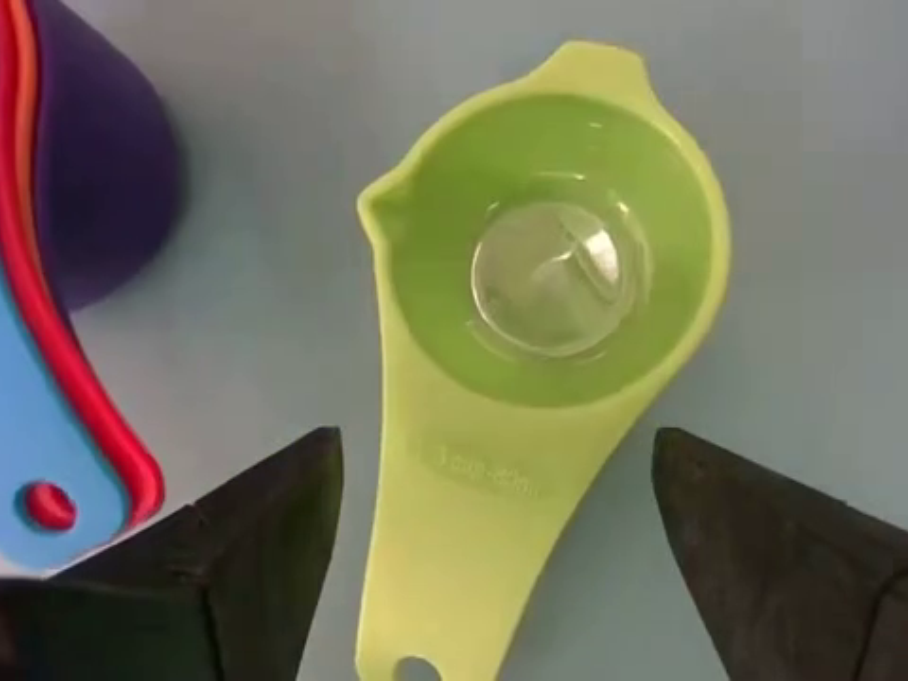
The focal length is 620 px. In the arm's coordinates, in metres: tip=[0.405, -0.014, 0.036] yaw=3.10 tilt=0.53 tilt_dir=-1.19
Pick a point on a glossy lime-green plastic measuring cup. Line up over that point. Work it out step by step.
Glossy lime-green plastic measuring cup: at (562, 284)
Where the gripper would land: (504, 452)
Error right in the picture ~ 0.010 m
Error up in the picture ~ 0.037 m
Picture right, in the arm's axes = (cos(yaw), sin(yaw)) = (cos(3.10), sin(3.10)) = (-0.999, 0.042)
Picture up, in the arm's axes = (-sin(yaw), cos(yaw)) = (-0.042, -0.999)
Move = error right * picture right + error up * picture up = 0.010 * (-0.999, 0.042) + 0.037 * (-0.042, -0.999) = (-0.012, -0.037) m
Goal = tip + move = (0.405, -0.014) + (-0.012, -0.037) = (0.393, -0.051) m
Distance to move = sqrt((-0.012)**2 + (-0.037)**2) = 0.039 m
Lined up to begin with (within 0.02 m)? 0.039 >= 0.02, so no
